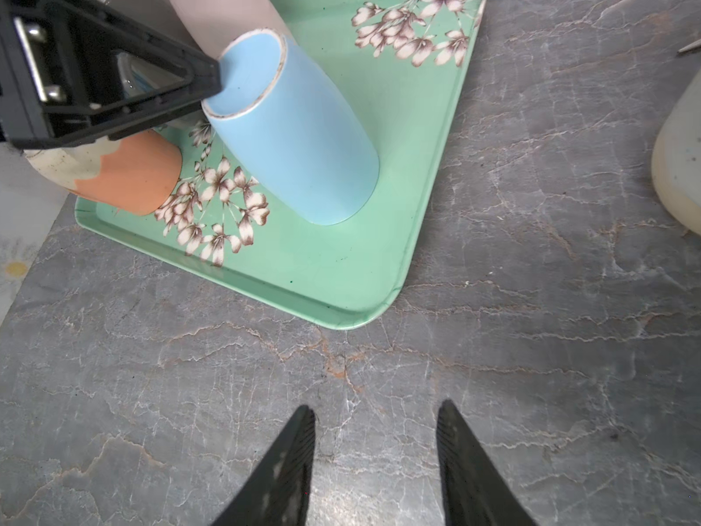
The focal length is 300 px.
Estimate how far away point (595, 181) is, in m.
0.181
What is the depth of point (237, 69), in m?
0.175
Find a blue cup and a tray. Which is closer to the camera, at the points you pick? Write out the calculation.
Blue cup: at (280, 114), depth ≈ 16.3 cm
Tray: at (330, 275), depth ≈ 22.6 cm
Depths: 16.3 < 22.6
Answer: blue cup
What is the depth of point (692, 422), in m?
0.137
